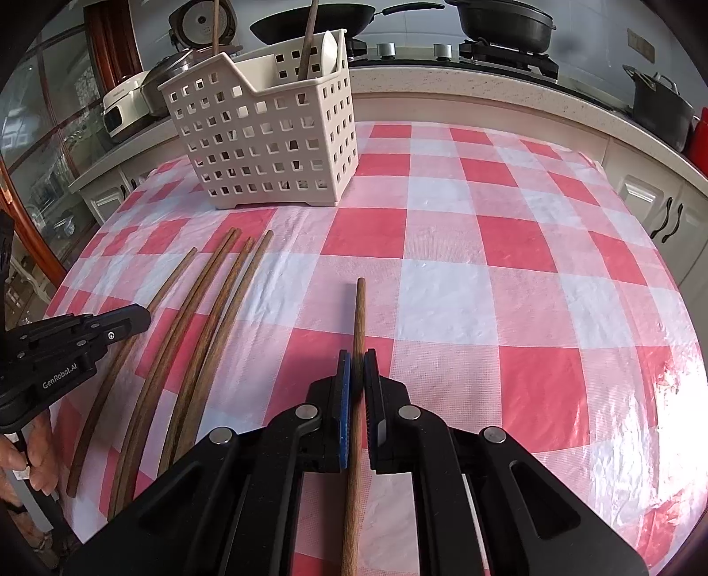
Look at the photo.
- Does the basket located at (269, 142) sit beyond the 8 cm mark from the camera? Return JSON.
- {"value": true}
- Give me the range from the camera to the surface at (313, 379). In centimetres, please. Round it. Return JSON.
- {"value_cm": 13}
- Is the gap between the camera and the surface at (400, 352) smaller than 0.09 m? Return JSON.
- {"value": false}
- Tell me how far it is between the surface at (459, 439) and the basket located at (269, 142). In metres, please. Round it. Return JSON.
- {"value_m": 0.21}
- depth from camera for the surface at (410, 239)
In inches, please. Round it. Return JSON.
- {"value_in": 7}
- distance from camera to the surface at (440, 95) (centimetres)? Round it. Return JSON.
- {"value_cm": 31}
